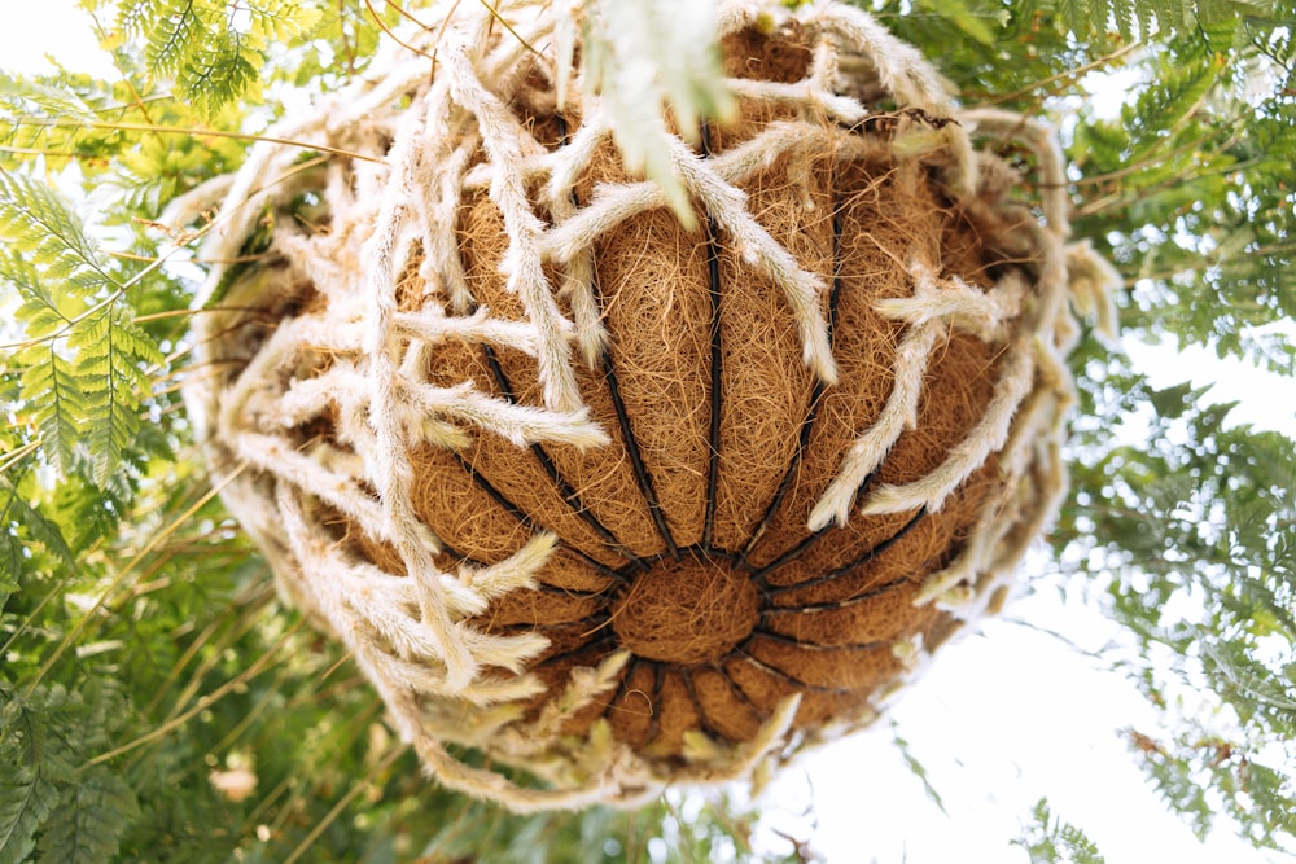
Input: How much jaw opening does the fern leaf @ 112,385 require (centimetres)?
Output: 2.7 centimetres
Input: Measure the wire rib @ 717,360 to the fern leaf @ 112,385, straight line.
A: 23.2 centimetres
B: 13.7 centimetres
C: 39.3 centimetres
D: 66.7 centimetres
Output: A: 23.2 centimetres
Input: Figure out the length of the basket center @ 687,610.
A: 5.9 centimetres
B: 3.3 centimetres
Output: A: 5.9 centimetres
